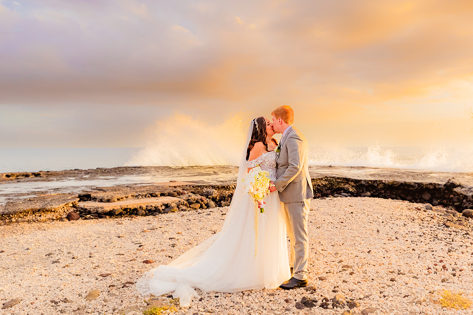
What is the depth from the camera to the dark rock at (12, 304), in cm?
416.0
